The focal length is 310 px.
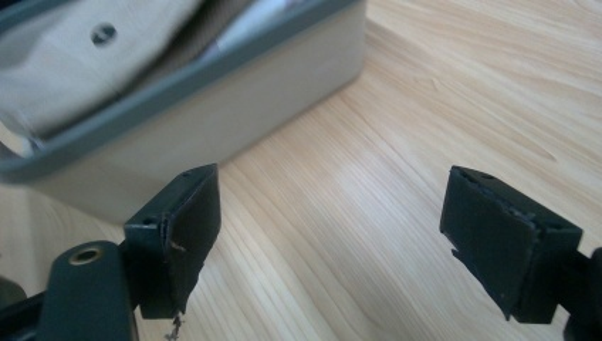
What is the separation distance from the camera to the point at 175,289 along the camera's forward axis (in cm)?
6.7

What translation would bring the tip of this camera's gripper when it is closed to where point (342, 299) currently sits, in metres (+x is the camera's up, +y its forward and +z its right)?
(-0.066, 0.060, 0.015)

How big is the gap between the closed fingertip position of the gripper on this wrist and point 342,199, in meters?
0.10

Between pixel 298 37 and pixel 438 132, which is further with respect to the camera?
pixel 438 132

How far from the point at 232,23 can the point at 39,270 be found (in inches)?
8.56

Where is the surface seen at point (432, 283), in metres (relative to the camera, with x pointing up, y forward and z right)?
(-0.062, 0.169, 0.072)

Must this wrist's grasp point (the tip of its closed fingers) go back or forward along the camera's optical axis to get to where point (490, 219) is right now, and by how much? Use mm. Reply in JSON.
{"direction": "back", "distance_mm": 38}

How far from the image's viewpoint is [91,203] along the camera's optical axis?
187 millimetres

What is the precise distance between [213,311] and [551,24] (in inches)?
13.63

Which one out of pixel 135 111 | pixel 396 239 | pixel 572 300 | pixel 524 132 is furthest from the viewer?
pixel 524 132

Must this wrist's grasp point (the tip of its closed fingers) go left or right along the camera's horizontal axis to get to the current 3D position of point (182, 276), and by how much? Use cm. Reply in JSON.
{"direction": "left", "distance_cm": 3.6}

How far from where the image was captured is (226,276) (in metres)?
0.19

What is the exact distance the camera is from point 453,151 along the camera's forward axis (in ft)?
0.69

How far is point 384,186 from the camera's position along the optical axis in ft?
0.67

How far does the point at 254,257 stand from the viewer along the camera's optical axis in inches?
7.61

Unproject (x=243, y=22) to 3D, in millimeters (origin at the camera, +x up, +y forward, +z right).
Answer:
(102, 211, -39)

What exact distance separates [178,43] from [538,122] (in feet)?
0.84

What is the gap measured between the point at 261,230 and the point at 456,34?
0.24 metres

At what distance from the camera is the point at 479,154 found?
0.21m

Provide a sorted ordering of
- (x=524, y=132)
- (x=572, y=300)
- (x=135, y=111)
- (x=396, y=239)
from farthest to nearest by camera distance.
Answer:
(x=524, y=132), (x=396, y=239), (x=135, y=111), (x=572, y=300)

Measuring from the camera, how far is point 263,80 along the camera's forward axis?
198 millimetres

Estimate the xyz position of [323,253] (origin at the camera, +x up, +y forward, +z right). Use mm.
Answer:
(-51, 188, 14)

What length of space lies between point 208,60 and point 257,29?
3.4cm

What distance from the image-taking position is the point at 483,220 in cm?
7.7

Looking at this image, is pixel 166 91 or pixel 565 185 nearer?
pixel 166 91

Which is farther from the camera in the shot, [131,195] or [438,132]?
[438,132]

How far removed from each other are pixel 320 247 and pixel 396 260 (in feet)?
0.15
